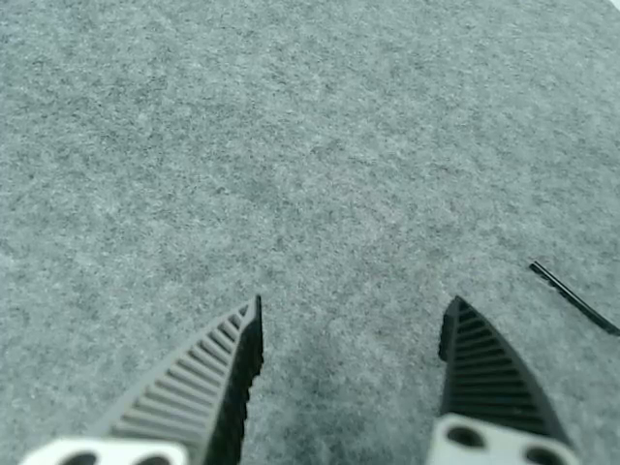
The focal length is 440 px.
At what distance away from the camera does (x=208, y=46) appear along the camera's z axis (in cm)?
26.3

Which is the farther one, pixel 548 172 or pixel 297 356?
pixel 548 172

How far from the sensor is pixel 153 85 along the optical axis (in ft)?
0.79

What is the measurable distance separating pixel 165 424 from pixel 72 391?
102 mm

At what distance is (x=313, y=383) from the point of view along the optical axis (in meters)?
0.17

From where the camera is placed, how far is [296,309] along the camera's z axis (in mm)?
187

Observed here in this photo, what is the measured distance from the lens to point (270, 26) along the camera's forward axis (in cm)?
28.0

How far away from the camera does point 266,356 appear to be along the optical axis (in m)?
0.17

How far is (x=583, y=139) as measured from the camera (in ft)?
0.88

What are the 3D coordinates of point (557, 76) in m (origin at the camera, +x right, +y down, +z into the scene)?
(0.170, -0.107, 0.298)

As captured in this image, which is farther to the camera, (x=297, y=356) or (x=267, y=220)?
(x=267, y=220)

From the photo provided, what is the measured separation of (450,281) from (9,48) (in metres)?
0.27

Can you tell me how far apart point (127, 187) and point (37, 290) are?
0.193 ft

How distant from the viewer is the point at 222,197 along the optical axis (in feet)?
0.69

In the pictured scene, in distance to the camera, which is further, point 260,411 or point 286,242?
point 286,242

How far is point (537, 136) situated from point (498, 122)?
0.080 ft

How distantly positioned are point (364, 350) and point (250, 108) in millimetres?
142

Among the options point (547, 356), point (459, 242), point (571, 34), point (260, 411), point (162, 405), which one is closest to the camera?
point (162, 405)

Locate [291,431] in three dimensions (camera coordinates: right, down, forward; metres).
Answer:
(-0.006, 0.074, 0.163)

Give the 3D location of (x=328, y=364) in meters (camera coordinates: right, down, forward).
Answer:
(0.008, 0.053, 0.177)

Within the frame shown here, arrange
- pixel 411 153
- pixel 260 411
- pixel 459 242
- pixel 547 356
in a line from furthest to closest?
pixel 411 153 > pixel 459 242 > pixel 547 356 > pixel 260 411

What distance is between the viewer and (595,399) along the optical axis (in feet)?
0.60
